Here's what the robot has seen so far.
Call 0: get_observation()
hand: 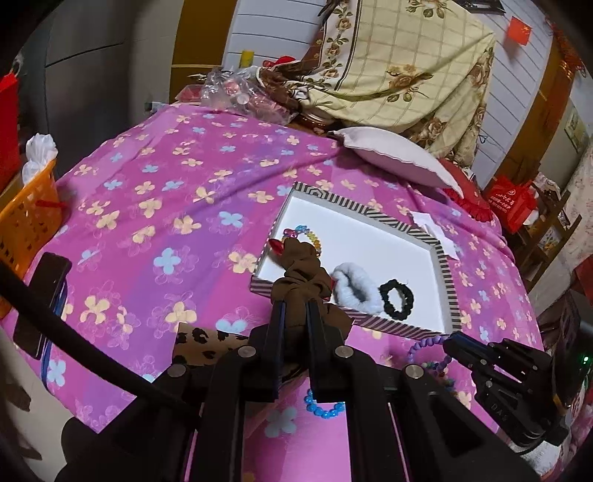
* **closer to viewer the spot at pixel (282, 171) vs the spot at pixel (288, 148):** spot at pixel (282, 171)
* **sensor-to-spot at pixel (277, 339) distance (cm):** 8.9
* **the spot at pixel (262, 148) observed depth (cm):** 55.2
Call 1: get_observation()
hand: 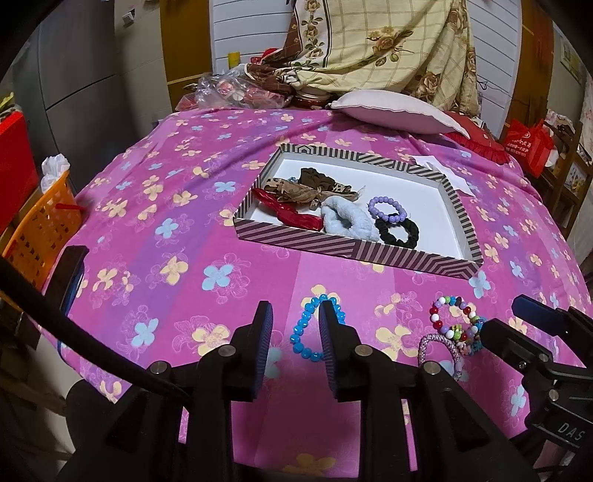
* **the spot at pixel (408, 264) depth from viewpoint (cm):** 25.7
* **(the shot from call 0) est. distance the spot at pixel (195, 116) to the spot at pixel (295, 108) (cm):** 41.8
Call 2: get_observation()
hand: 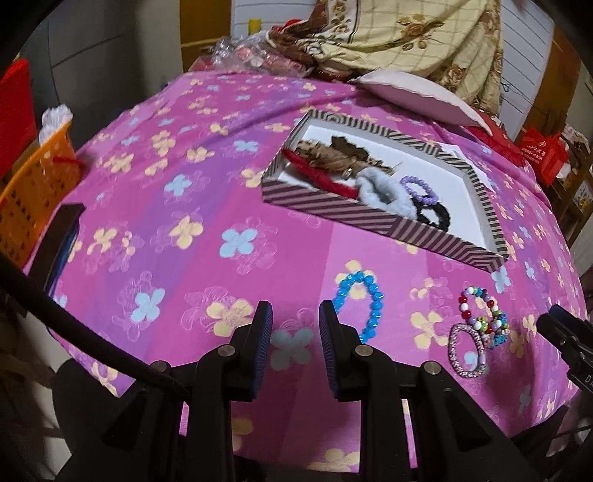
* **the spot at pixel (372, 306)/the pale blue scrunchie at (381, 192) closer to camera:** spot at pixel (372, 306)
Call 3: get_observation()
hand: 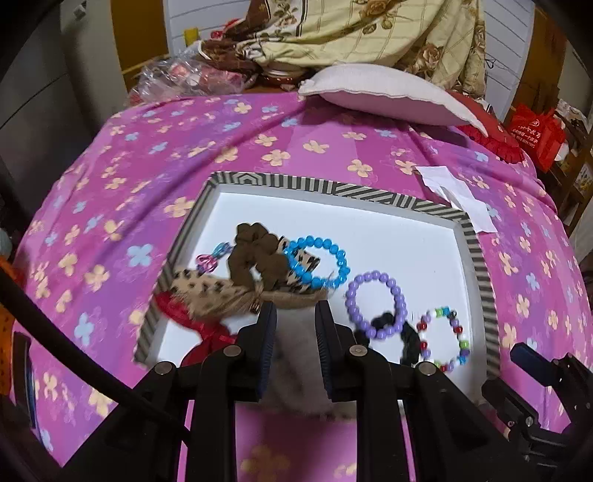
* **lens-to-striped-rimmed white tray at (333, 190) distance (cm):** 25.5
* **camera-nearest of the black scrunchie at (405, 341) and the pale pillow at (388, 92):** black scrunchie
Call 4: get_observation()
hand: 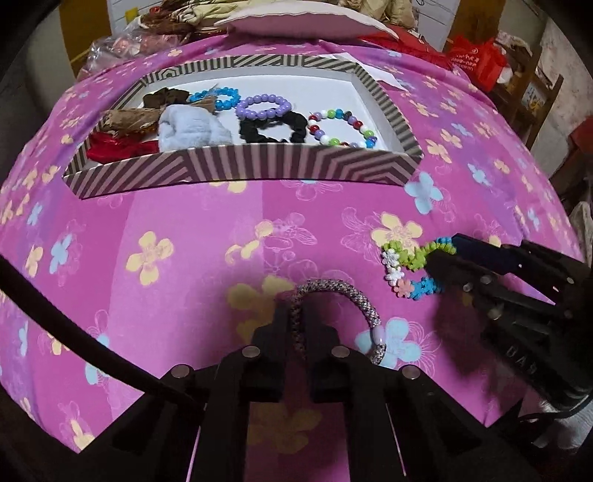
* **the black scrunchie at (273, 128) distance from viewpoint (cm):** 20.1
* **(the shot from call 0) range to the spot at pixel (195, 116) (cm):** 58.5
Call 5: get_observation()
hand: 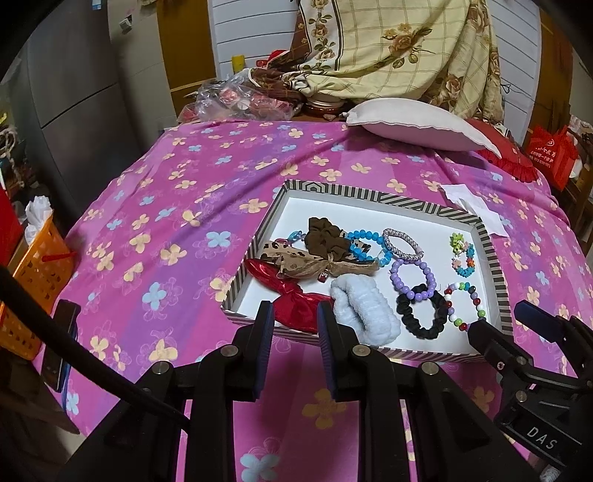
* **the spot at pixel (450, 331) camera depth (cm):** 21.3
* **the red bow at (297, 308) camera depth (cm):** 21.3
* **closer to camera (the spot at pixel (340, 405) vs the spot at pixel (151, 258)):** spot at pixel (340, 405)
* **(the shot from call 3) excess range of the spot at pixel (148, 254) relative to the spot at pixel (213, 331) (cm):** 6.2
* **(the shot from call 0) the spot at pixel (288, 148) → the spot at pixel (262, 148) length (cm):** 7.7
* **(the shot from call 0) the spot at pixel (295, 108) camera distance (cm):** 81.0
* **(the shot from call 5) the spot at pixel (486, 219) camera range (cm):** 30.4
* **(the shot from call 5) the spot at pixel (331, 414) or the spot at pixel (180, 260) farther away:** spot at pixel (180, 260)
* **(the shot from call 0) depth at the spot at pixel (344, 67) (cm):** 78.6
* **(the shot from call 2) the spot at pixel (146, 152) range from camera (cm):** 29.2
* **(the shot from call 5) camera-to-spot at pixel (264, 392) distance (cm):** 19.0
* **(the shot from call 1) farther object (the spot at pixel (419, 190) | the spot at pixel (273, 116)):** spot at pixel (273, 116)
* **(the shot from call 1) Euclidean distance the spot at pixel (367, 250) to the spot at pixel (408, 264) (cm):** 5.9
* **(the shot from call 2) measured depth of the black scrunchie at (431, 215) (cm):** 27.8
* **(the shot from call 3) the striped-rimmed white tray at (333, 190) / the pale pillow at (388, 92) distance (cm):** 25.9
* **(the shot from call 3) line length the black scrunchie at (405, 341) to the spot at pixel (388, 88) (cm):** 41.5
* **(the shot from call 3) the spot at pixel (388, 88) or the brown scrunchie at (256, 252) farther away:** spot at pixel (388, 88)
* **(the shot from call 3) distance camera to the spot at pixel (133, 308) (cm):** 19.6
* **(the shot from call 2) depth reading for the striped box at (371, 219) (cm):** 23.1
